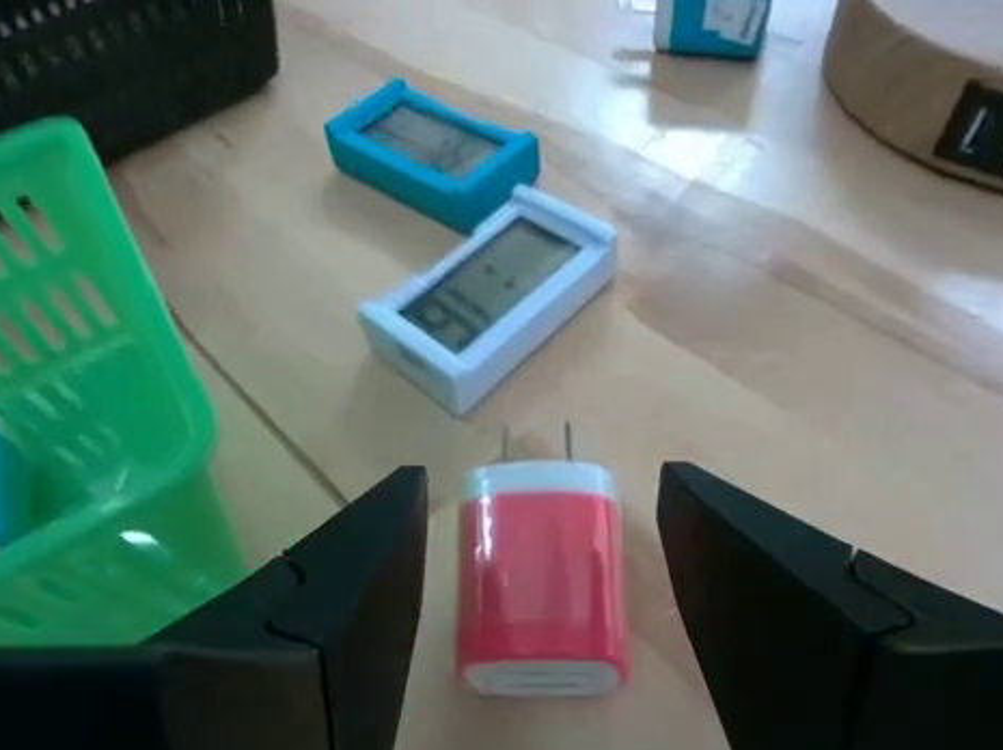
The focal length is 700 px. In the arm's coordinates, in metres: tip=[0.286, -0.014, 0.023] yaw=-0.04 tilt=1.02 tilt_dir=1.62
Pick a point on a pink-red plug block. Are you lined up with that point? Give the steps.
Pink-red plug block: pixel (544, 595)
Going straight down, the gripper lands at: (565, 540)
Offset right in the picture ~ -0.005 m
Offset up in the picture ~ -0.009 m
Picture right, in the arm's axes = (cos(yaw), sin(yaw)) = (cos(-0.04), sin(-0.04)) = (0.999, -0.040)
Picture up, in the arm's axes = (-sin(yaw), cos(yaw)) = (0.040, 0.999)
Move = offset right * picture right + offset up * picture up = -0.005 * (0.999, -0.040) + (-0.009) * (0.040, 0.999) = (-0.005, -0.009) m
Target = tip + move = (0.286, -0.014) + (-0.005, -0.009) = (0.281, -0.023) m
Length of the move = sqrt((-0.005)**2 + (-0.009)**2) = 0.010 m
Lined up (within 0.02 m)? 0.010 < 0.02, so yes
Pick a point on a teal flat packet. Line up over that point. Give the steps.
Teal flat packet: pixel (432, 154)
Going straight down, the gripper lands at: (565, 540)
Offset right in the picture ~ -0.033 m
Offset up in the picture ~ 0.137 m
Picture right, in the arm's axes = (cos(yaw), sin(yaw)) = (cos(-0.04), sin(-0.04)) = (0.999, -0.040)
Picture up, in the arm's axes = (-sin(yaw), cos(yaw)) = (0.040, 0.999)
Move = offset right * picture right + offset up * picture up = -0.033 * (0.999, -0.040) + 0.137 * (0.040, 0.999) = (-0.027, 0.138) m
Target = tip + move = (0.286, -0.014) + (-0.027, 0.138) = (0.259, 0.124) m
Length of the move = sqrt((-0.027)**2 + 0.138**2) = 0.141 m
Lined up before the move (within 0.02 m)? 0.141 >= 0.02, so no
